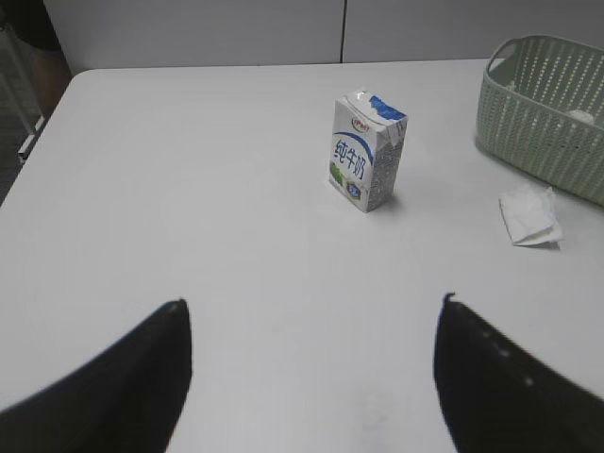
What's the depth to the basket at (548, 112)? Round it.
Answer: Approximately 0.45 m.
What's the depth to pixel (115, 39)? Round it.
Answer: Approximately 0.65 m.
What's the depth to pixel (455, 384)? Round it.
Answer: Approximately 0.11 m.
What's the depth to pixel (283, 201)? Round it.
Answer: Approximately 0.50 m.
